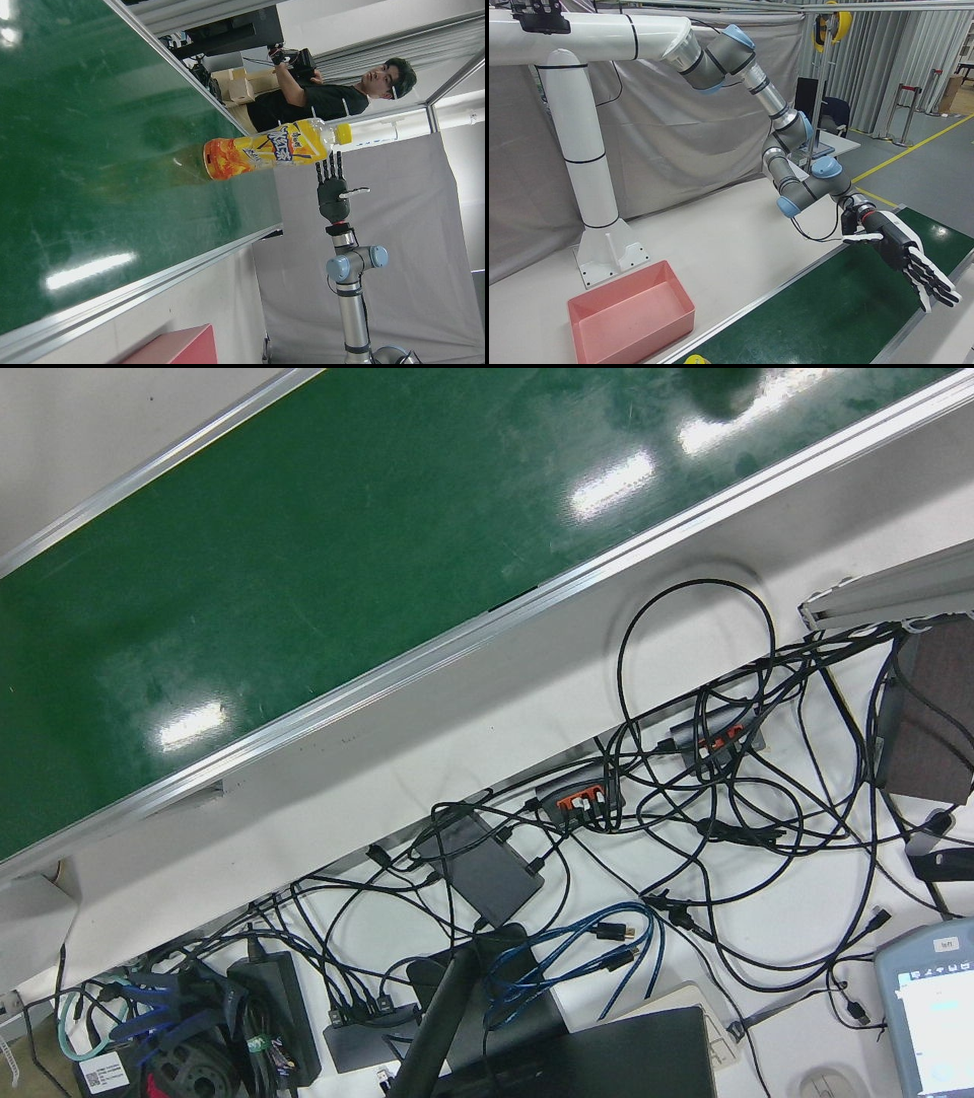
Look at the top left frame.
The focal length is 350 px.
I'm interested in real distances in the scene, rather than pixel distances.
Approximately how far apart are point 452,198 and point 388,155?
1.058ft

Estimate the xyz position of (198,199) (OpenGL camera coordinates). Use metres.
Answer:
(-0.058, -0.024, -0.464)

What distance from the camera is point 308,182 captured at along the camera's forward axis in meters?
1.624

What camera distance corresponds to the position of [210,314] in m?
0.991

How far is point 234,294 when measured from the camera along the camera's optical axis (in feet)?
4.101

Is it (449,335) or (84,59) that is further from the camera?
(449,335)

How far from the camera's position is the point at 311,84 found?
2059 millimetres

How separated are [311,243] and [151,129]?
1.348m

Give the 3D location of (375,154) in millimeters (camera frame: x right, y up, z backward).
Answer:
(593, 121, -1575)

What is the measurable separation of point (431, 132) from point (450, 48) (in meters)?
1.423

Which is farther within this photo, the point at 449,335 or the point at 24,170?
the point at 449,335

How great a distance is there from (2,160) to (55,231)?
0.161ft

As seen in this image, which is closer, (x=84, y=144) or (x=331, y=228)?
(x=84, y=144)

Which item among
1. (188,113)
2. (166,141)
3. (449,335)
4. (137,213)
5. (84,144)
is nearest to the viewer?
(84,144)

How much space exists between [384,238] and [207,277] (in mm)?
894

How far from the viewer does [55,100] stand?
0.733 feet

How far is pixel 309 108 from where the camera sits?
5.675ft

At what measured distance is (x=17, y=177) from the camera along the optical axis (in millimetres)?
184

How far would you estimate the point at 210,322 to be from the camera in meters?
0.980

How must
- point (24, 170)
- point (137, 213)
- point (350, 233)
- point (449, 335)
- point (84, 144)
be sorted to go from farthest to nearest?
point (449, 335), point (350, 233), point (137, 213), point (84, 144), point (24, 170)

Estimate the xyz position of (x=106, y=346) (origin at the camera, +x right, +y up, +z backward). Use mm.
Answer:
(-211, -257, -552)

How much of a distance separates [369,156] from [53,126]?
1.527 metres

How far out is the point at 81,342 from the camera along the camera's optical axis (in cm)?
50.2
